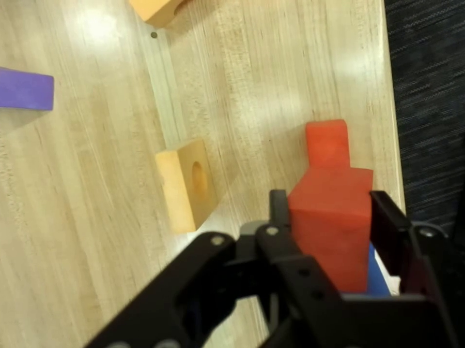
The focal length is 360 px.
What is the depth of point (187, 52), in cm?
35.6
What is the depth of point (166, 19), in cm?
34.2
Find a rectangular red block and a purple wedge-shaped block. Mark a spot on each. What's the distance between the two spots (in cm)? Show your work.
Rectangular red block: at (332, 241), depth ≈ 15.3 cm
Purple wedge-shaped block: at (7, 87), depth ≈ 35.4 cm
Gap across the image ≈ 30.8 cm
Depth gap = 35.4 − 15.3 = 20.1 cm
Straight-line distance = √(gap across the image² + depth gap²) = √(30.8² + 20.1²) = 36.8 cm
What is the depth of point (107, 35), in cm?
36.4
